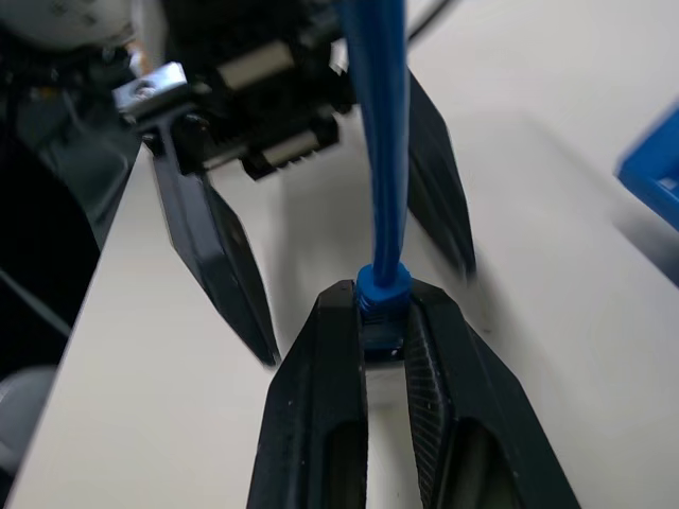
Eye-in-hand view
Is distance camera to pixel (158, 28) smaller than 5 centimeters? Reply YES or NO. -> NO
